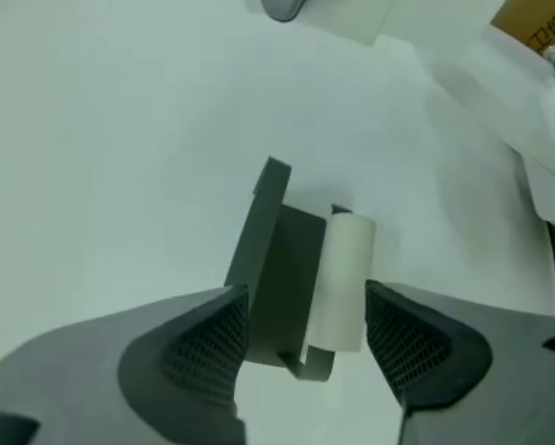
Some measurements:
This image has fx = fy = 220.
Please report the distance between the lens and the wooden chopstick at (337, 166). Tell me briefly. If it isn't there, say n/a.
n/a
Looking at this photo, what's the depth of the holder at (282, 266)? Answer in a sentence. If it isn't there, say n/a.
From the lens, the holder at (282, 266) is about 21.8 cm away.
